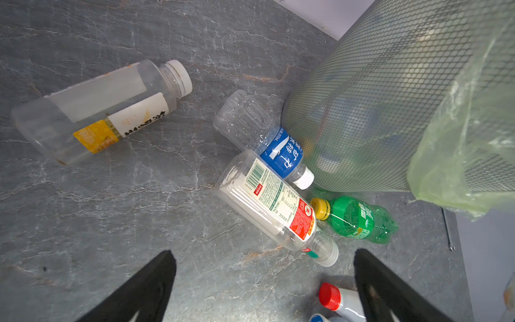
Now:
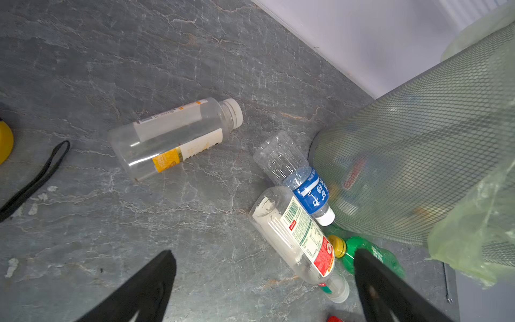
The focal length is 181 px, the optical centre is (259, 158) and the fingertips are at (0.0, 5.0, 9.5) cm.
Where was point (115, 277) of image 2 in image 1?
[63, 274]
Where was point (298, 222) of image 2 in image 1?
[265, 186]
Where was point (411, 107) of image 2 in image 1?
[378, 26]
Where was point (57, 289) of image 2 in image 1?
out of view
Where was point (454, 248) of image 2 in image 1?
[435, 179]
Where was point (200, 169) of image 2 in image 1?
[153, 146]
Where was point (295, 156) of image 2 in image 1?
[257, 115]
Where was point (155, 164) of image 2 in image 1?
[80, 140]
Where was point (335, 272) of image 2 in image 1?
[322, 236]
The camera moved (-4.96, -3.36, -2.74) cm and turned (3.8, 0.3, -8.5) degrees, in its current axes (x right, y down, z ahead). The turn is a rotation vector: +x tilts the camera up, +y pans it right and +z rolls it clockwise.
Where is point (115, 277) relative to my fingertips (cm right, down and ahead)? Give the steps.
Same point in image 1: (63, 274)
Lens distortion: small
Without the rotation = (63, 274) rotated by (-3.8, -0.3, 8.5) degrees = (36, 260)
Parallax in x = 36 − 115 = -79 px
Pixels from centre = 36 − 259 = -223 px
Depth = (focal length × move right − pixels from centre × move ahead) / parallax = (181 × (-4.96) − (-223) × (-2.74)) / (-79) = (-897.76 − 611.02) / (-79) = -1508.78 / (-79) = 19.1 cm
Right of the camera ≈ -15.3 cm
Down from the camera ≈ 11.8 cm
Offset = (right, down, depth) − fingertips = (-15.3, 11.8, 19.1) − (0.0, 5.0, 9.5) = (-15.3, 6.8, 9.6) cm
Between the fingers? no
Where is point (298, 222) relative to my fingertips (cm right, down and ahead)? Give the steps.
Same point in image 1: (265, 186)
Lens distortion: small
Without the rotation = (265, 186) rotated by (-3.8, -0.3, 8.5) degrees = (259, 199)
Parallax in x = 259 − 298 = -39 px
Pixels from centre = 259 − 259 = 0 px
Depth = (focal length × move right − pixels from centre × move ahead) / parallax = (181 × (-4.96) − 0 × (-2.74)) / (-39) = (-897.76 − 0) / (-39) = -897.76 / (-39) = 23.0 cm
Right of the camera ≈ 4.9 cm
Down from the camera ≈ 7.6 cm
Offset = (right, down, depth) − fingertips = (4.9, 7.6, 23.0) − (0.0, 5.0, 9.5) = (4.9, 2.6, 13.5) cm
Between the fingers? no
